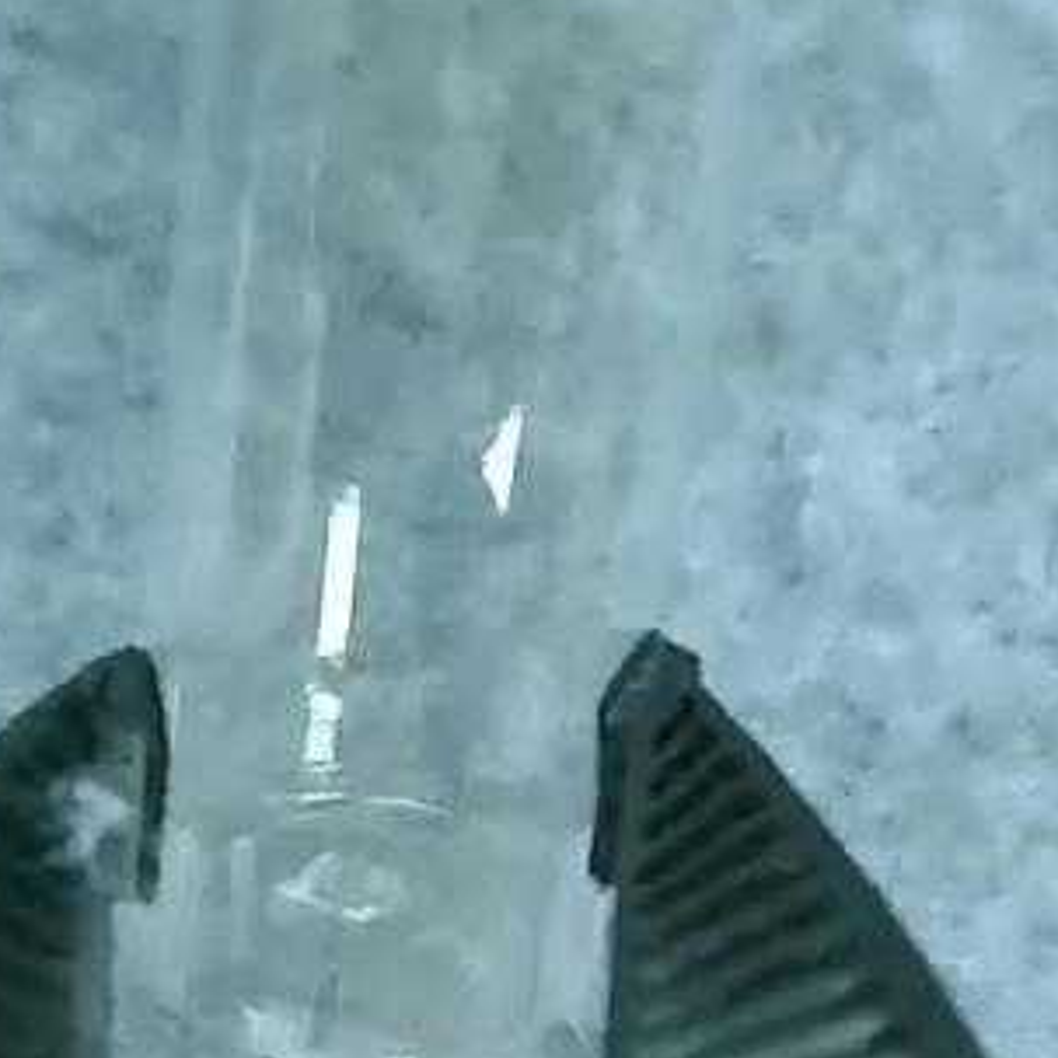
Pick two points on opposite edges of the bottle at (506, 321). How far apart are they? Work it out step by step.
Actual size ≈ 4.7 cm
Opposite edges: (173, 294), (695, 337)
Size in the image = √((695 − 173)² + (337 − 294)²) = 524 px
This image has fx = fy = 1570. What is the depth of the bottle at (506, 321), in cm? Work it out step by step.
Depth = focal length × actual size ÷ size in the image = 1570 × 4.7 ÷ 524 = 14.1 cm
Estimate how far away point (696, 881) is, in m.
0.100
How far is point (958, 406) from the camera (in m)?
0.143
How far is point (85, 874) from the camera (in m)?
0.099
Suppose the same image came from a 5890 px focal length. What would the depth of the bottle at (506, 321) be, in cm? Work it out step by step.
Depth = focal length × actual size ÷ size in the image = 5890 × 4.7 ÷ 524 = 52.8 cm
